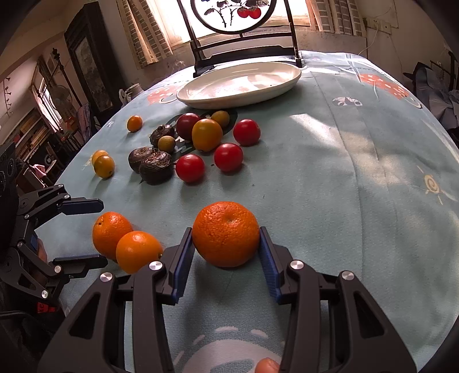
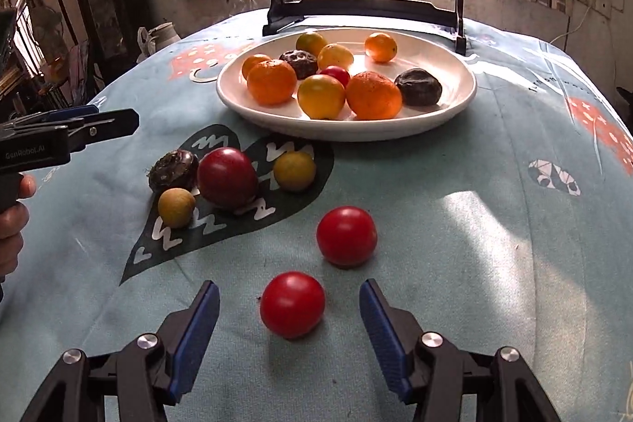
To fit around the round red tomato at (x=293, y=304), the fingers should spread 3 cm.
